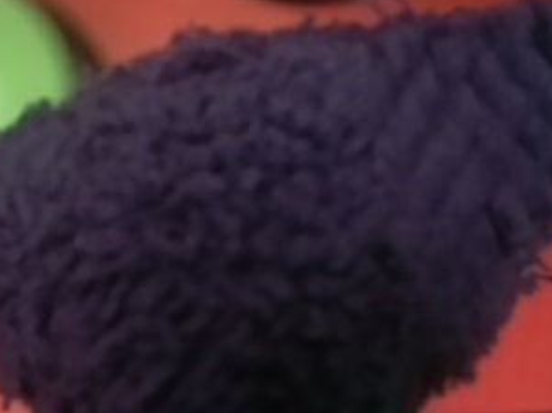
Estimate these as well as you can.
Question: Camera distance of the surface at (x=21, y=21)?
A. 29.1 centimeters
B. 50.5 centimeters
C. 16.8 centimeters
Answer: C

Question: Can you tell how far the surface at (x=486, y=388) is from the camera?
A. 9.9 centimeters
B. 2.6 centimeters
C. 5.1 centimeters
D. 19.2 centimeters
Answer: D

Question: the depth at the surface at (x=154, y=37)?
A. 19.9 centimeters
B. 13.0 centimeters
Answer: A

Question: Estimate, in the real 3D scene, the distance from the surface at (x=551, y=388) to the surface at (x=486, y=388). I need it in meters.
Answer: 0.022 meters

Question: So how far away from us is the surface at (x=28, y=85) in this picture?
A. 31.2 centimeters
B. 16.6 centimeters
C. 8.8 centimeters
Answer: B

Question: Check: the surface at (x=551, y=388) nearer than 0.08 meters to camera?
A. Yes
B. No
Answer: B

